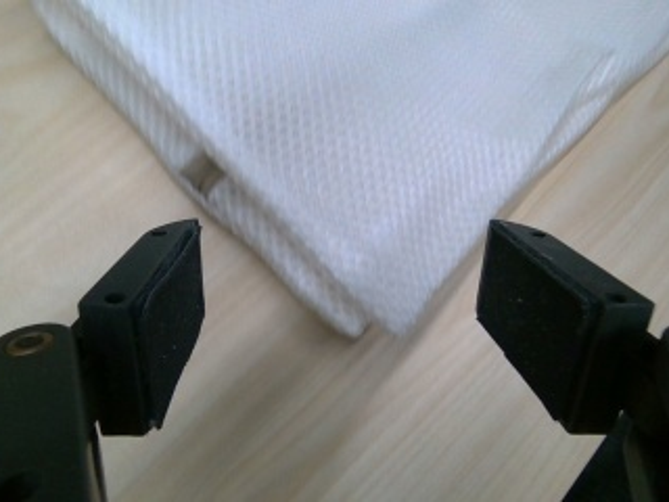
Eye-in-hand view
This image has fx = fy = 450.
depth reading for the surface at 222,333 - 6 in
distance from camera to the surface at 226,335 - 6 in
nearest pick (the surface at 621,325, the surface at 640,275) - the surface at 621,325
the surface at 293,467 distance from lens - 6 in
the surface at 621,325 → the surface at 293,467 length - 4 in
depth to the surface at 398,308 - 7 in
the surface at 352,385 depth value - 6 in
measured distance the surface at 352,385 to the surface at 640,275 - 5 in
